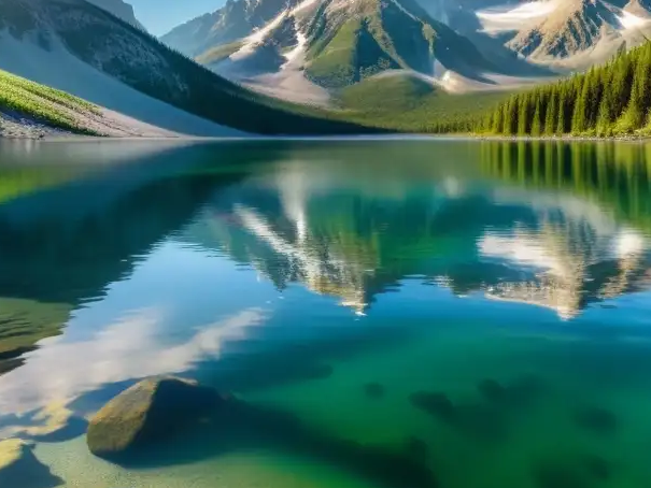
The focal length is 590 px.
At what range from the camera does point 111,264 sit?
27377 mm

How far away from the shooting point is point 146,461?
1092 cm

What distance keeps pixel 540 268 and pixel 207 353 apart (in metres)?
14.7

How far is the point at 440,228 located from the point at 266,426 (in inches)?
961

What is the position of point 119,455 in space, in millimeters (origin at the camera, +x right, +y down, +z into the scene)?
(-3591, 3739, 11104)

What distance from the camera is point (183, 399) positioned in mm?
12528

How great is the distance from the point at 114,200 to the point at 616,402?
146ft

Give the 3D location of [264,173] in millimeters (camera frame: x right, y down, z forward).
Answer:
(-7531, -8912, 75992)

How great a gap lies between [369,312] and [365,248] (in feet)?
33.9

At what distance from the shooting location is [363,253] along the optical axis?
28.8 m

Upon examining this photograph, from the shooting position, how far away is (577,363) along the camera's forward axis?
1448 centimetres

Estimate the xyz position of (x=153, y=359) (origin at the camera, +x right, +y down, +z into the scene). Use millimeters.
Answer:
(-4380, 2977, 16012)

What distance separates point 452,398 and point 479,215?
2738 cm

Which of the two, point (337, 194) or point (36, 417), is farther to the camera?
point (337, 194)

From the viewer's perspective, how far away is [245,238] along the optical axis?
32978mm

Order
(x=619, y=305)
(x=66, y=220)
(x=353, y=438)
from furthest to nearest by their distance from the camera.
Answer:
(x=66, y=220) > (x=619, y=305) > (x=353, y=438)

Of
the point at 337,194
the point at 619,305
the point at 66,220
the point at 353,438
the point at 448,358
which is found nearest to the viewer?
the point at 353,438

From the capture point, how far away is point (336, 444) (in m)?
11.3

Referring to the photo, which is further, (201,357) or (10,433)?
(201,357)

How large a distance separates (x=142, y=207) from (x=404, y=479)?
3922 cm

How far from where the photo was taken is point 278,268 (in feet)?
85.6

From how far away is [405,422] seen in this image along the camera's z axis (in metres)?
11.9

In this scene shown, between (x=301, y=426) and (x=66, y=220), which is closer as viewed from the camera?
(x=301, y=426)
